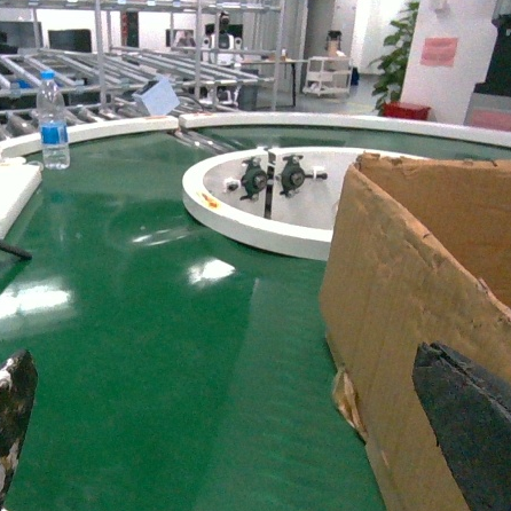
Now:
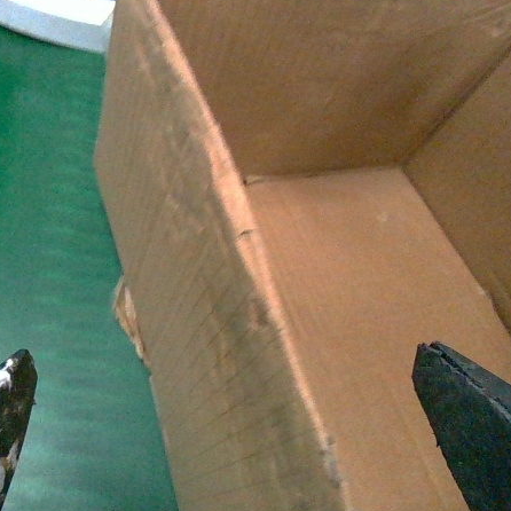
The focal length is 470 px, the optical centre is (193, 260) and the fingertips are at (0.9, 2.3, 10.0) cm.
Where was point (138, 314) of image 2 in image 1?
[355, 383]
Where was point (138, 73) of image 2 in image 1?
[357, 213]
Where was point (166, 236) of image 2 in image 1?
[379, 289]
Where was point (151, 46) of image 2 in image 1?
[366, 195]
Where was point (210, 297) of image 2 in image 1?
[412, 293]
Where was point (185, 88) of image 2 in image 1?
[387, 200]
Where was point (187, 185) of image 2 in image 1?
[391, 245]
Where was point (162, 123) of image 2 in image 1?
[373, 228]
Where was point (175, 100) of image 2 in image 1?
[382, 209]
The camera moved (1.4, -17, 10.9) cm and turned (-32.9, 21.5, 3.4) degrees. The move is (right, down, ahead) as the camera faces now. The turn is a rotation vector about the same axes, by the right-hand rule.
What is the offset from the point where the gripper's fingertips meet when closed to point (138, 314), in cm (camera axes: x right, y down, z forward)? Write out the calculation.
Match in image 1: (355, 383)
Lens distortion: small
With the camera's turn undone = (355, 383) rotated by (32.9, -21.5, -3.4) degrees = (168, 98)
Shift in y = 98 − 314 = -216 px
Pixels from centre = 98 − 260 = -162 px
Depth = (focal length × move down − pixels from centre × move ahead) / shift = (470 × (-17) − (-162) × 10.9) / (-216) = (-7990 − (-1765.8)) / (-216) = -6224.2 / (-216) = 28.8 cm
Right of the camera = (x − centre x) × depth / focal length = (138 − 193) × 28.8 / 470 = -3.4 cm
Down from the camera = (y − centre y) × depth / focal length = (314 − 260) × 28.8 / 470 = 3.3 cm
Offset = (right, down, depth) − fingertips = (-3.4, 3.3, 28.8) − (0.9, 2.3, 10.0) = (-4.3, 1.0, 18.8) cm
Between the fingers? no
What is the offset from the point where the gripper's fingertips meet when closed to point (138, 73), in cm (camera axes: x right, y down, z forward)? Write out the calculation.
Match in image 1: (357, 213)
Lens distortion: small
With the camera's turn undone = (357, 213) rotated by (32.9, -21.5, -3.4) degrees = (174, -111)
Shift in y = -111 − 73 = -184 px
Pixels from centre = -111 − 260 = -371 px
Depth = (focal length × move down − pixels from centre × move ahead) / shift = (470 × (-17) − (-371) × 10.9) / (-184) = (-7990 − (-4043.9)) / (-184) = -3946.1 / (-184) = 21.4 cm
Right of the camera = (x − centre x) × depth / focal length = (138 − 193) × 21.4 / 470 = -2.5 cm
Down from the camera = (y − centre y) × depth / focal length = (73 − 260) × 21.4 / 470 = -8.5 cm
Offset = (right, down, depth) − fingertips = (-2.5, -8.5, 21.4) − (0.9, 2.3, 10.0) = (-3.4, -10.8, 11.4) cm
Between the fingers? no
